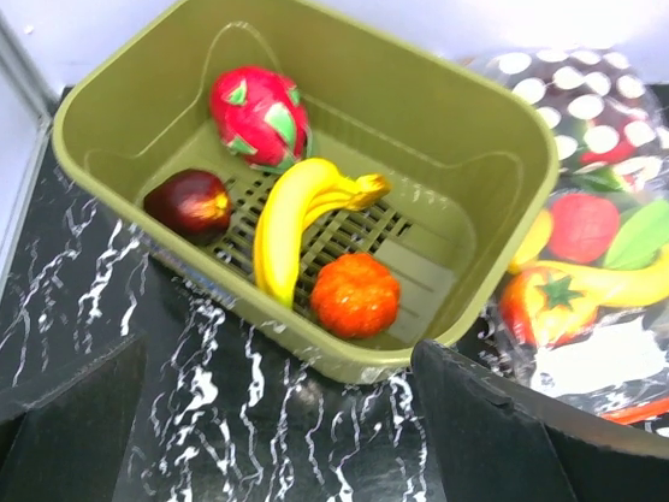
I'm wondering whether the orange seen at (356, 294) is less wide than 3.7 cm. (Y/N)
N
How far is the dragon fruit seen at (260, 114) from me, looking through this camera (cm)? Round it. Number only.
47
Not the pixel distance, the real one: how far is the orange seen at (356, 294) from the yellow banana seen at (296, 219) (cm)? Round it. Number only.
8
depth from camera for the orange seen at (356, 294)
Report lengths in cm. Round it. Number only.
41
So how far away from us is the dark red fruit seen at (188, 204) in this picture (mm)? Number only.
448
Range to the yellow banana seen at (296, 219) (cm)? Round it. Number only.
39
